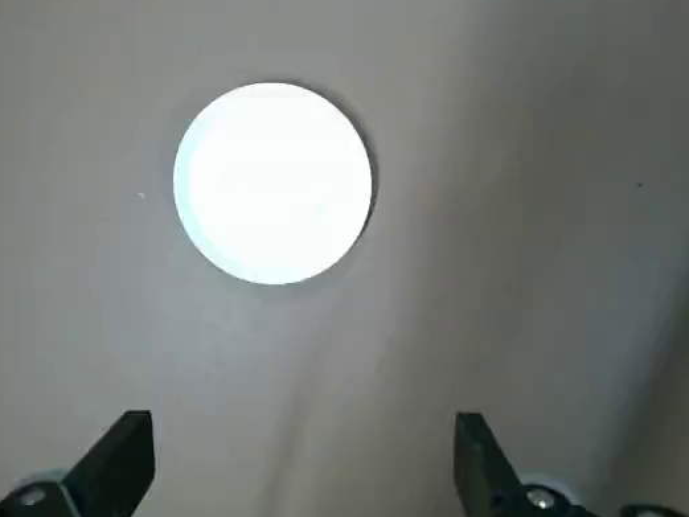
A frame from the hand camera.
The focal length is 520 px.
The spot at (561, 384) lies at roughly 508 millimeters from the camera.
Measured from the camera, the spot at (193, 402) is 530 millimeters away.
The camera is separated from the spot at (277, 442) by 534 millimeters.
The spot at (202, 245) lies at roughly 487 millimeters from the camera.
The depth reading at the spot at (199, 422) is 534 millimeters.
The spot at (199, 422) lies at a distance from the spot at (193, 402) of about 23 millimeters.
